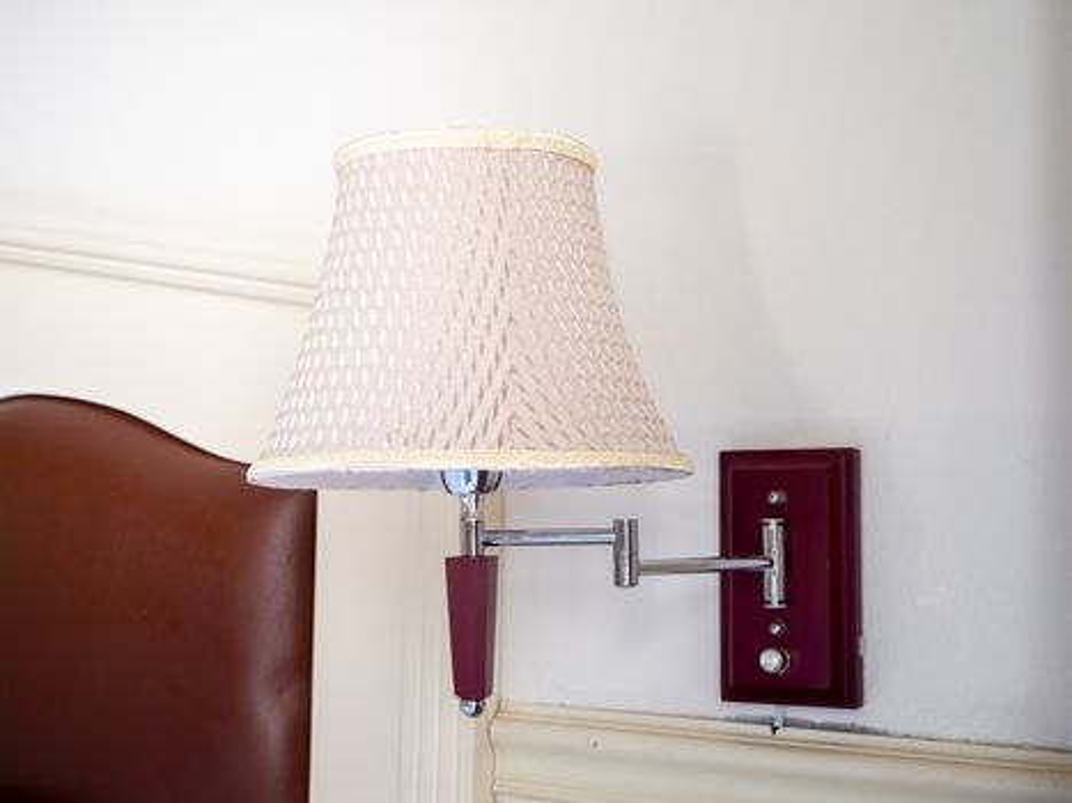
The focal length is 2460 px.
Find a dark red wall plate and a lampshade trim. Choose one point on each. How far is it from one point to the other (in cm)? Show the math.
Dark red wall plate: at (806, 579), depth ≈ 181.8 cm
Lampshade trim: at (467, 460), depth ≈ 153.3 cm
Difference in the image plane ≈ 26.1 cm
Depth difference = 181.8 − 153.3 = 28.5 cm
Distance = √(difference in the image plane² + depth difference²) = √(26.1² + 28.5²) = 38.6 cm
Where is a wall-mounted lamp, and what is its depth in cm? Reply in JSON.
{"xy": [478, 356], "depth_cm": 156.1}
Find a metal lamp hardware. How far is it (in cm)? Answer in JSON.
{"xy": [614, 540], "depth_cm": 175.9}
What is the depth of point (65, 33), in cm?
210.7
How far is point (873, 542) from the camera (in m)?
1.82
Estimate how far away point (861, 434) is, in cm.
182.7
